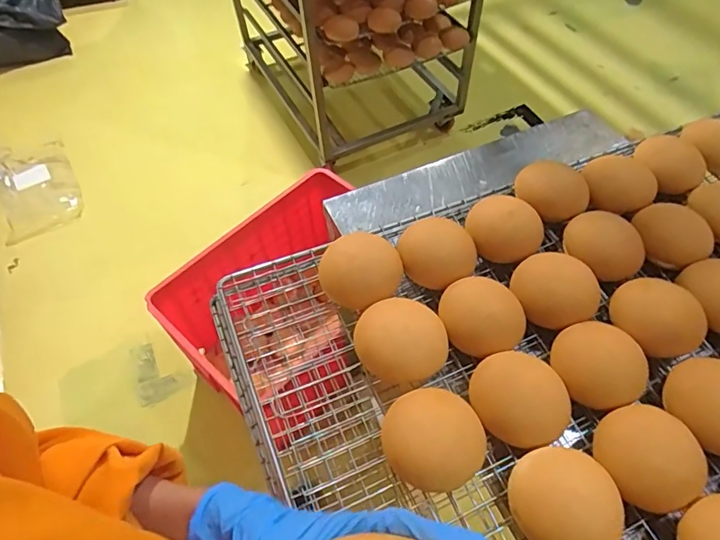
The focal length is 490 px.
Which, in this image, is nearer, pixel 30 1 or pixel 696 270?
pixel 696 270

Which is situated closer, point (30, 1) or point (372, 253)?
point (372, 253)

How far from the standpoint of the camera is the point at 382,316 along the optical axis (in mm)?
544

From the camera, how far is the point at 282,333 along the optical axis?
0.58m

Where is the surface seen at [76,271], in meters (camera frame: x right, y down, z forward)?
(-1.012, 0.006, 1.752)

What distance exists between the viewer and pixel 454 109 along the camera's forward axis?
195.3 cm

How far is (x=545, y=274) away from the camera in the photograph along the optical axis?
58.2cm

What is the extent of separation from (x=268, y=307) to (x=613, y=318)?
409 millimetres

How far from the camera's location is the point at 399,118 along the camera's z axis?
6.735 ft

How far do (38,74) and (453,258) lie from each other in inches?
100.24

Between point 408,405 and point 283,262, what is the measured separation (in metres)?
0.24

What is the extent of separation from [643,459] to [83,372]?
1.57 metres

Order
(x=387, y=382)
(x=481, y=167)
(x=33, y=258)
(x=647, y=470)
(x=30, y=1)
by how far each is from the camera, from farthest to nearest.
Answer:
(x=30, y=1), (x=33, y=258), (x=481, y=167), (x=387, y=382), (x=647, y=470)

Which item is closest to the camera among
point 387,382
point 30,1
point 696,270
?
point 387,382

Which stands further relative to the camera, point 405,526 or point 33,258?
point 33,258

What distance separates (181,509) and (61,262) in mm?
1721

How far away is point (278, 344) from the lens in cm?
57.4

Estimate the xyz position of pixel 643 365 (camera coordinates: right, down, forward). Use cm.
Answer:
(29.9, 10.1, 51.8)

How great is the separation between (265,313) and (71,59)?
242.2cm

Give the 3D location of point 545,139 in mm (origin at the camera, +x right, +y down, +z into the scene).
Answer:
(316, -221, 835)

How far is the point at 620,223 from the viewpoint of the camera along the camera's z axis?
607mm

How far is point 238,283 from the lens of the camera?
0.60m

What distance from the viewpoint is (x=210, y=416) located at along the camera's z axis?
1486 millimetres
